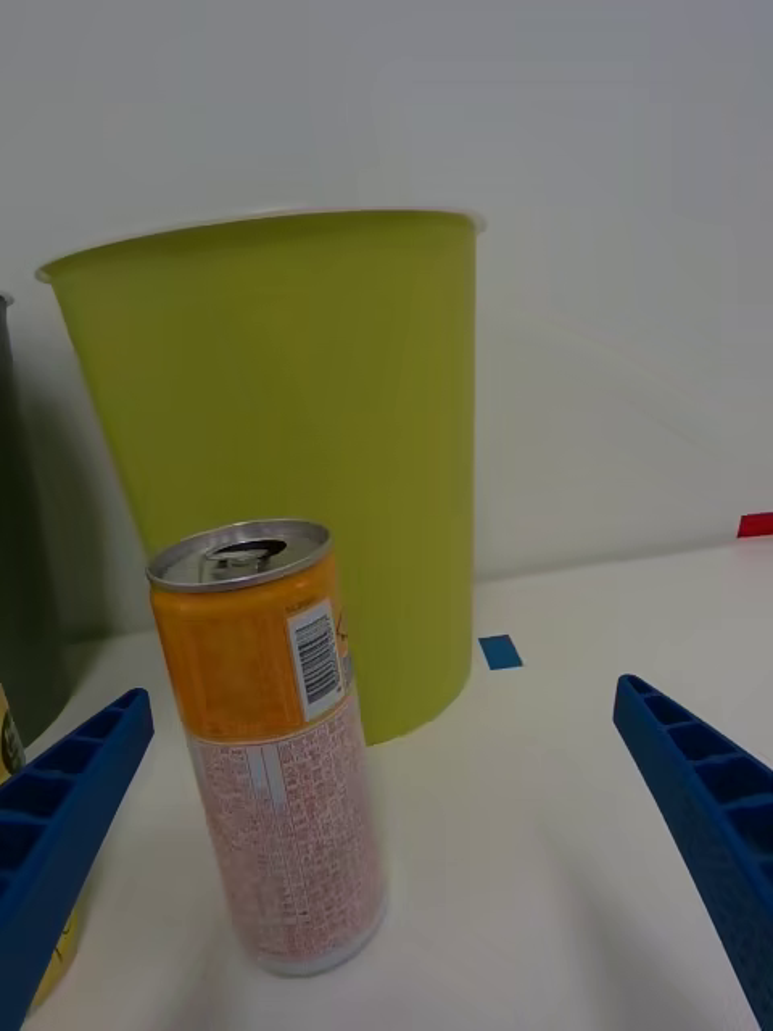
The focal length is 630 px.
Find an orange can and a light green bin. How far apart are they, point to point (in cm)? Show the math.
Orange can: pixel (256, 646), depth ≈ 15.9 cm
Light green bin: pixel (350, 374), depth ≈ 23.9 cm
Offset in the image plane ≈ 8.9 cm
Depth offset = 23.9 - 15.9 = 8.0 cm
Straight-line distance = √(offset in the image plane² + depth offset²) = √(8.9² + 8.0²) = 12.0 cm
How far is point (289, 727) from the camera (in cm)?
16.6
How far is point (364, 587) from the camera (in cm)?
27.4
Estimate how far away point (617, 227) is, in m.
0.404
